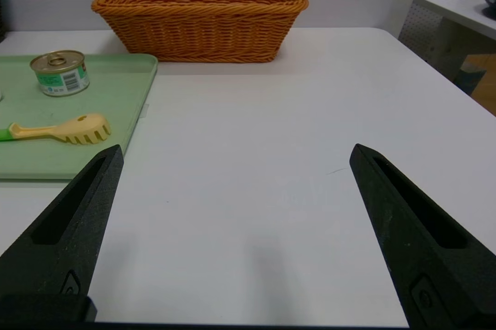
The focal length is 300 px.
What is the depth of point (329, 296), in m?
0.184
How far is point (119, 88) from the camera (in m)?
0.391
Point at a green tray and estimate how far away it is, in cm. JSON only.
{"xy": [33, 159], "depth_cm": 28.8}
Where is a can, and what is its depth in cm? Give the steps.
Pixel: (59, 69)
Edge pixels: (37, 78), (85, 68)
Size in the image = sqrt((85 - 37)^2 + (78 - 68)^2) = 49 px
Physical size: about 5.8 cm
Depth = focal length * physical size / size in the image = 300 * 5.8 / 49 = 35.5 cm
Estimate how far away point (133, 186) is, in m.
0.260
